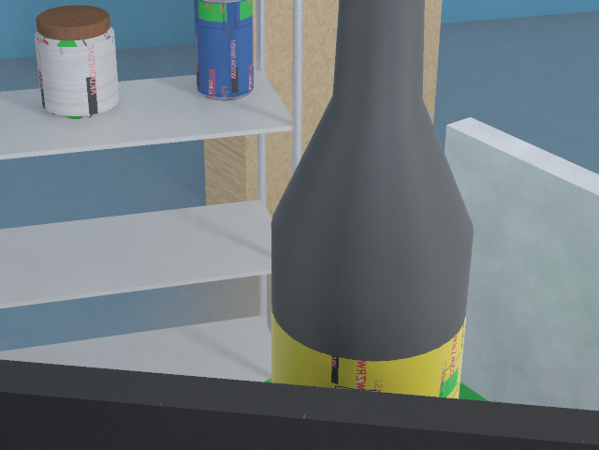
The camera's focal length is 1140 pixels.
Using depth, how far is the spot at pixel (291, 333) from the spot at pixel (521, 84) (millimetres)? That's roughly 2976 mm.
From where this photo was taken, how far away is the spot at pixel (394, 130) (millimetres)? Roughly 392 mm.
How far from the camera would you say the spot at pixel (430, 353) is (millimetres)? Close to 420 mm.
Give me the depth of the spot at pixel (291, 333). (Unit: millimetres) Estimated at 425 mm.
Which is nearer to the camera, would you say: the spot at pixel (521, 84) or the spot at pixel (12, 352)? Pretty sure it's the spot at pixel (12, 352).
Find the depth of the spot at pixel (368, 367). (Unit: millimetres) That's 414 mm.
